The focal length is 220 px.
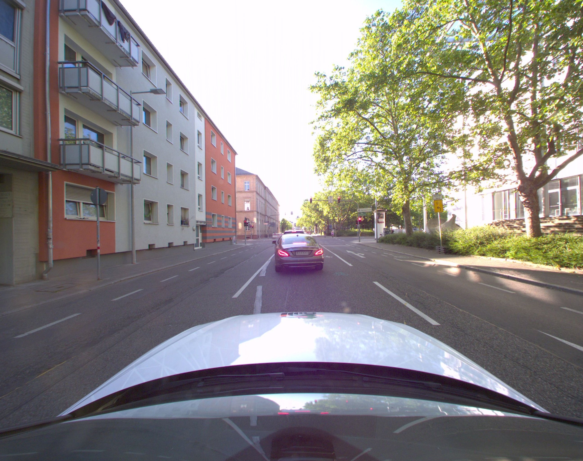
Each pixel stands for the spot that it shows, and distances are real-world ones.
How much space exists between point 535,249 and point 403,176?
995cm

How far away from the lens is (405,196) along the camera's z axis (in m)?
18.8

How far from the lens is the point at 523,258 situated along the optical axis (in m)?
8.63

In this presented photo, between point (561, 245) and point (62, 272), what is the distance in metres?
18.1

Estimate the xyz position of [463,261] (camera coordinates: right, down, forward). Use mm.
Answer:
(7459, 1422, 9695)

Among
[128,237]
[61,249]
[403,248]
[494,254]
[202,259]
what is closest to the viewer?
[61,249]

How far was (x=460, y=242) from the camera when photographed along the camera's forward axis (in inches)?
463

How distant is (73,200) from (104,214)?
153 cm

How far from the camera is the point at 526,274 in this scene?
691cm

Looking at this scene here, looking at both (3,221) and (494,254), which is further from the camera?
(494,254)

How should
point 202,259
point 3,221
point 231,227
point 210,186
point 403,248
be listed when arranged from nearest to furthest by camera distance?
1. point 3,221
2. point 202,259
3. point 403,248
4. point 210,186
5. point 231,227

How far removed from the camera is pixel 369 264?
977 cm

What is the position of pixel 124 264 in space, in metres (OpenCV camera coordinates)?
(-8.41, 1.72, 10.70)

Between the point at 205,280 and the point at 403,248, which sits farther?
the point at 403,248

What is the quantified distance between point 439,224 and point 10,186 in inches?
861

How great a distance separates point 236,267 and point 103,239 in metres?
5.84

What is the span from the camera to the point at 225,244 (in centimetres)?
2559

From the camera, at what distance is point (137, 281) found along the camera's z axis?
754 cm

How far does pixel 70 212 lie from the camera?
861 centimetres

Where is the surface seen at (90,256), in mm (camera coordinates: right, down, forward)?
(-8703, 1136, 9237)

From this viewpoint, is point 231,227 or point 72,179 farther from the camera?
point 231,227

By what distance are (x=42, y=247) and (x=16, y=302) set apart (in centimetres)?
295

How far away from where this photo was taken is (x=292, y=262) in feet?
24.8
